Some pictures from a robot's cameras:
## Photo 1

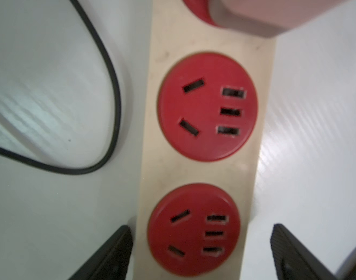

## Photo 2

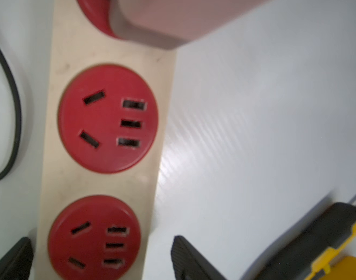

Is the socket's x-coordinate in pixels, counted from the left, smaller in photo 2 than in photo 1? yes
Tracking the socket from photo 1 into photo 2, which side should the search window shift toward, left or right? left
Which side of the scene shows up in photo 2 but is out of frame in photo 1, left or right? right
